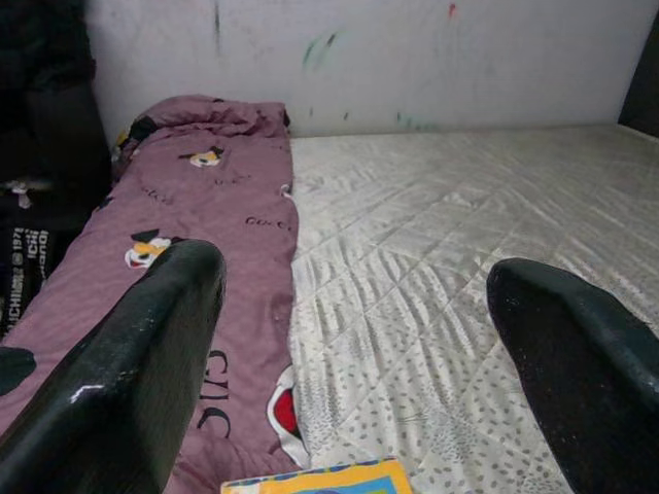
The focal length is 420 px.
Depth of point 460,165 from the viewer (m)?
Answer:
About 1.202 meters.
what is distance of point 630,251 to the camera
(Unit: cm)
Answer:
About 80.4 centimeters.
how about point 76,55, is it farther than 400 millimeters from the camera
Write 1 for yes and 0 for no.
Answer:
1
